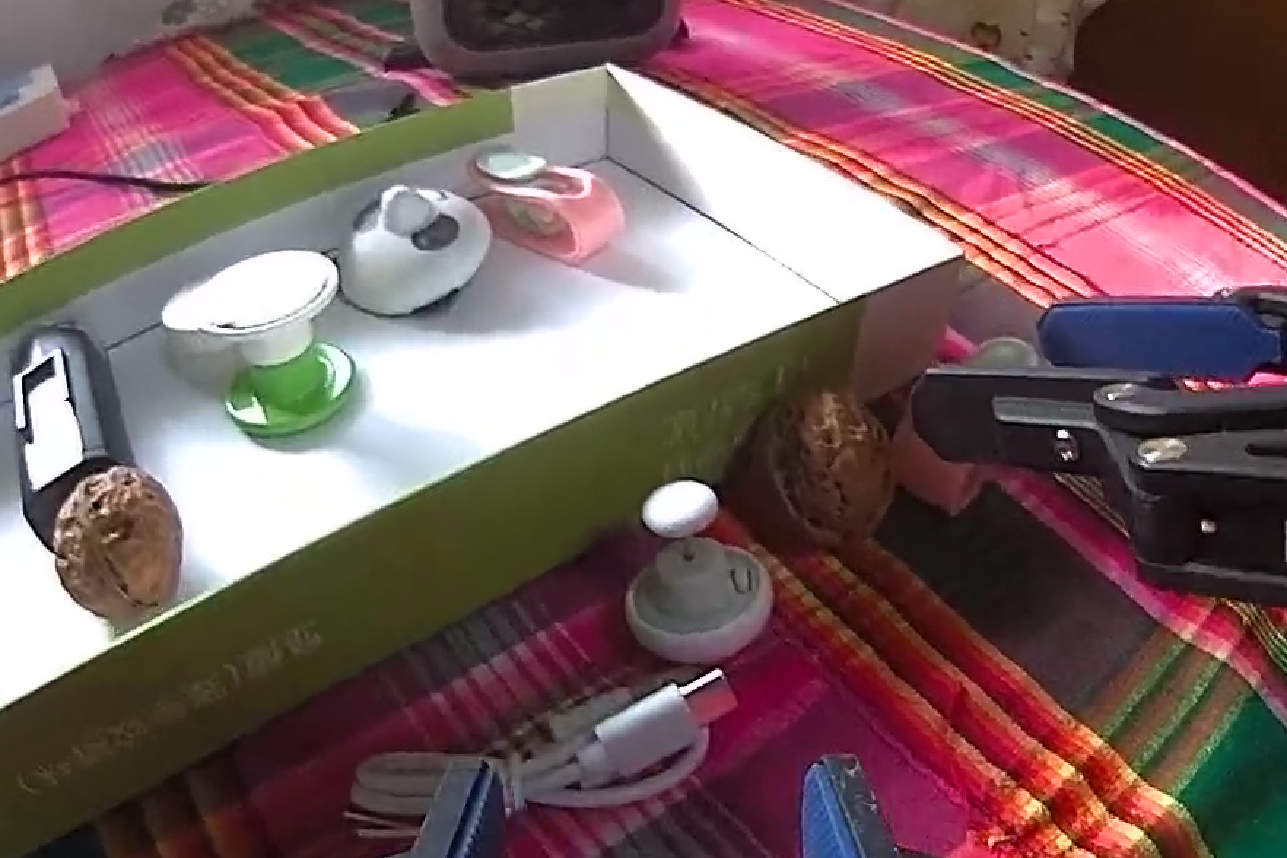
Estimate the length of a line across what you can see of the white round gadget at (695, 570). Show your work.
Physical size ≈ 2.2 cm
Edges: (626, 617), (734, 545)
Size in the image = √((734 - 626)² + (617 - 545)²) = 130 px
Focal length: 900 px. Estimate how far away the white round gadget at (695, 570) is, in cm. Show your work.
Distance from the camera = focal length · physical size / size in the image = 900 · 2.2 / 130 = 15.2 cm
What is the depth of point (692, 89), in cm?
33.8
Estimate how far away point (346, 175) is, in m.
0.23
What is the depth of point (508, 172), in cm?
23.5
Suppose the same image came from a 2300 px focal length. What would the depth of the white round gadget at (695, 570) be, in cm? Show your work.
Distance from the camera = focal length · physical size / size in the image = 2300 · 2.2 / 130 = 38.9 cm
